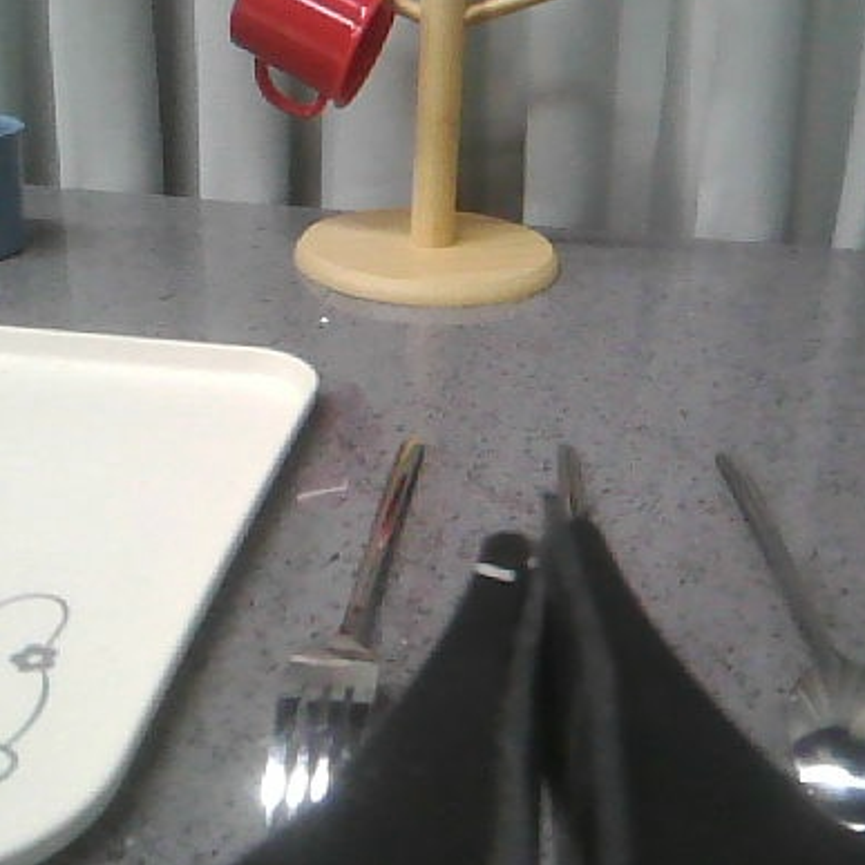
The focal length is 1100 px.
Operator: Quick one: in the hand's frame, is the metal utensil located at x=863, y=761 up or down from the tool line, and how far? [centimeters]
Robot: 13.2 cm down
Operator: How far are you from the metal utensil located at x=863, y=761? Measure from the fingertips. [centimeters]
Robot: 19.8 cm
